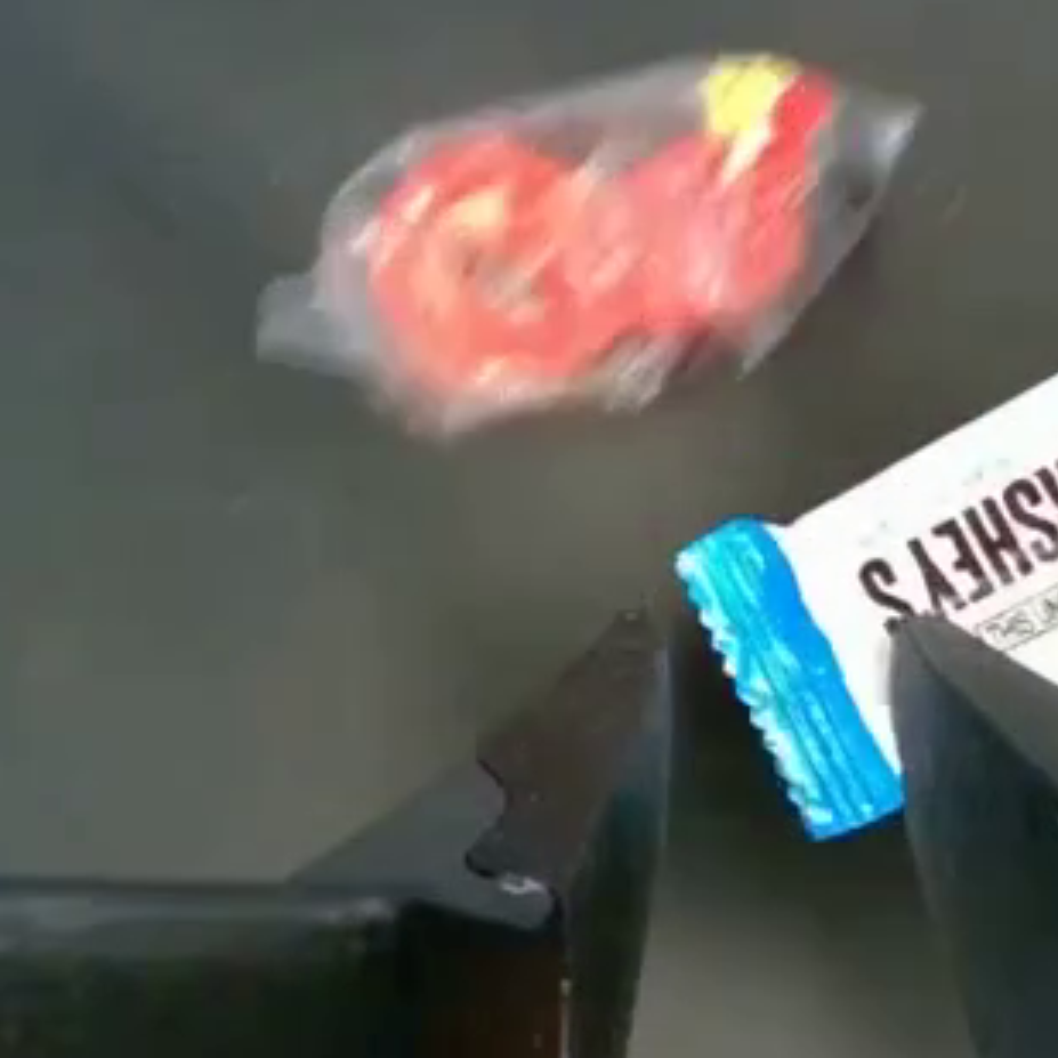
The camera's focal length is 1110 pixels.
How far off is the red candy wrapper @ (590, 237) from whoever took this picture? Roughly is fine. Roughly 11 centimeters.
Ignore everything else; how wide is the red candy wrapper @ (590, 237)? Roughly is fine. Roughly 3 centimeters.
